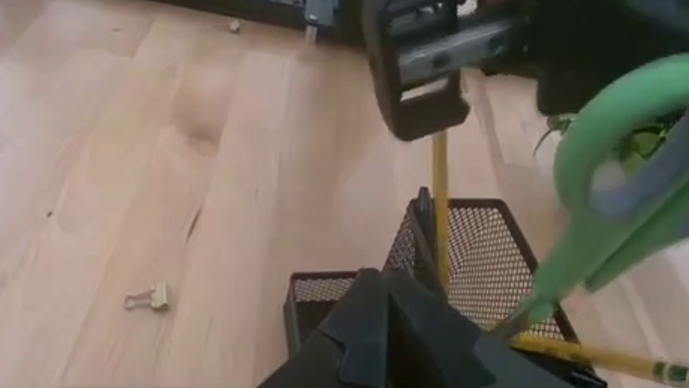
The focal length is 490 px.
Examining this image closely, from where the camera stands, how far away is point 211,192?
1.124ft

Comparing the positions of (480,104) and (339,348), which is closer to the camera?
(339,348)

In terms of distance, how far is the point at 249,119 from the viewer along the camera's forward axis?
0.41 meters

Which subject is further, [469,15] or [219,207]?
[219,207]

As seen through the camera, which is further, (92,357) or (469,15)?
(92,357)

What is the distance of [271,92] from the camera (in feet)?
1.45

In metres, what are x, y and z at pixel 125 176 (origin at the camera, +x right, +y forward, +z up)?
(-0.152, 0.336, 0.012)

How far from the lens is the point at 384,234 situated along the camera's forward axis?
0.35 m

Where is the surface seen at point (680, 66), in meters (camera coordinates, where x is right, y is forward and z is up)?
(0.084, 0.123, 0.032)

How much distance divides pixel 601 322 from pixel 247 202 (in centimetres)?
26.2

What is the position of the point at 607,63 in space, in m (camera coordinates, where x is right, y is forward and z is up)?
(0.080, 0.150, 0.040)

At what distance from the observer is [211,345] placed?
0.865ft

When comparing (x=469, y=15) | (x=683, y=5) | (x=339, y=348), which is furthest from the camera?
(x=469, y=15)

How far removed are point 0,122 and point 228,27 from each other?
0.769ft

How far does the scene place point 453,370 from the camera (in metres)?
0.06

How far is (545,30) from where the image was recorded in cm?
15.5

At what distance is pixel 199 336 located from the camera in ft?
0.87

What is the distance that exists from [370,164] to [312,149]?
4.9 cm

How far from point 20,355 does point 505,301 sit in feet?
0.79

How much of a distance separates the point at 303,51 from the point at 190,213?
24.4cm

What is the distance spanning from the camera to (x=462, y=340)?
0.233 feet

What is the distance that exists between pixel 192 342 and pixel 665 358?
312 mm

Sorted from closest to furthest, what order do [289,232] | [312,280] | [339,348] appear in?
[339,348] < [312,280] < [289,232]
